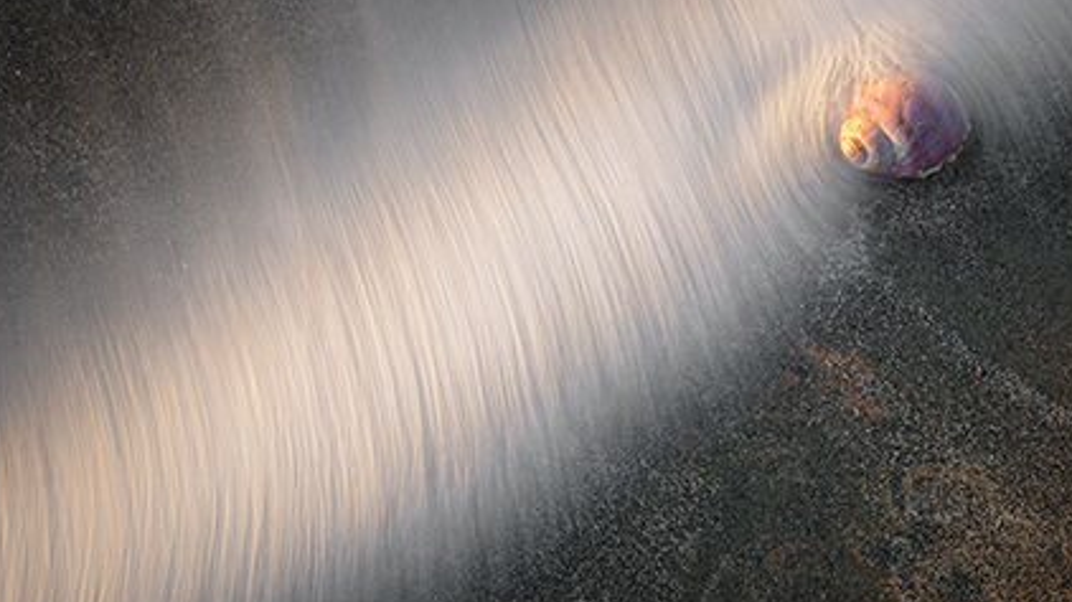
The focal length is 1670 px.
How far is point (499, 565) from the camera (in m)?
0.80
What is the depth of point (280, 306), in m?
0.84
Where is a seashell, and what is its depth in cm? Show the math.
Position in the image: (903, 125)
Endpoints: (842, 130), (966, 120)
Size in the image = sqrt((966 - 842)^2 + (130 - 120)^2) = 124 px
True size ≈ 6.0 cm
Distance from the camera = focal length * true size / size in the image = 1670 * 6.0 / 124 = 80.8 cm
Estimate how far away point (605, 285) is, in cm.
82.4
